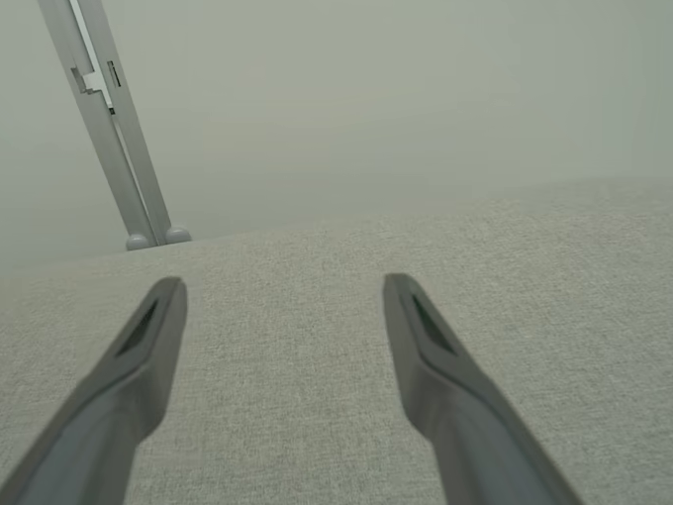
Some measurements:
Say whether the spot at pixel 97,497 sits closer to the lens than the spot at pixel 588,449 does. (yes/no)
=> yes
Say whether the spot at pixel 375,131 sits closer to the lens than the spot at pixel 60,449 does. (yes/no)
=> no
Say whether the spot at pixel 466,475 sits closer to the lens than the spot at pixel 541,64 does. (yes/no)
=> yes
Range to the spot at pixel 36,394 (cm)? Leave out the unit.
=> 26.8
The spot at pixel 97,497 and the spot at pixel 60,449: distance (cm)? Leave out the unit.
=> 0.8
